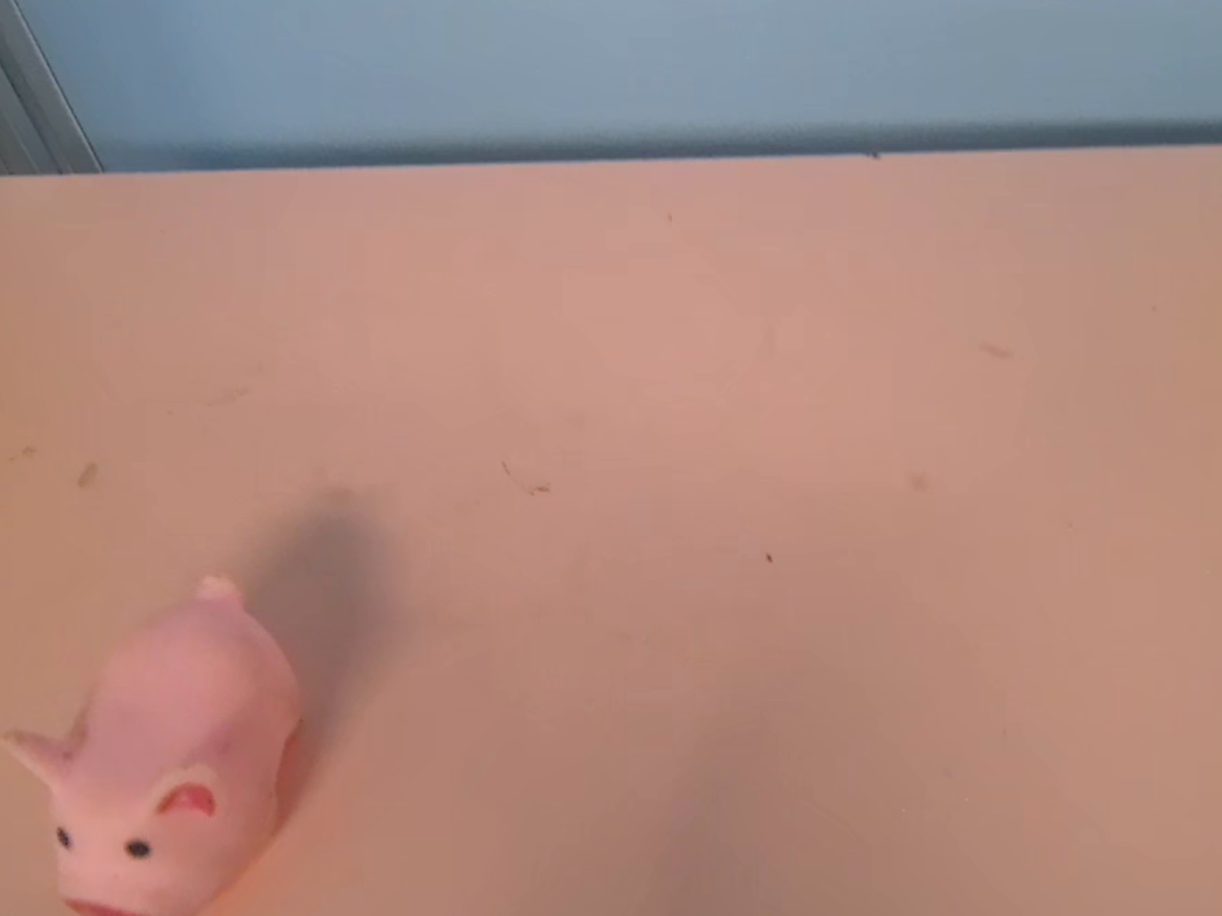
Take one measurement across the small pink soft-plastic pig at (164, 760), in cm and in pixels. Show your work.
Actual span ≈ 3.5 cm
Edges: (97, 679), (249, 863)
Apparent span = √((249 - 97)² + (863 - 679)²) = 239 px
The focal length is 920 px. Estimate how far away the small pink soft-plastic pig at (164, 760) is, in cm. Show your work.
Distance from the camera = focal length × actual span / apparent span = 920 × 3.5 / 239 = 13.5 cm
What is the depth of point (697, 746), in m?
0.154
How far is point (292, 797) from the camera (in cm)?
15.4
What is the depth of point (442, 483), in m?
0.191
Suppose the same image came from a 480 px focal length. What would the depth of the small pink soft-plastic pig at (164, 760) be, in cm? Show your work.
Distance from the camera = focal length × actual span / apparent span = 480 × 3.5 / 239 = 7.0 cm
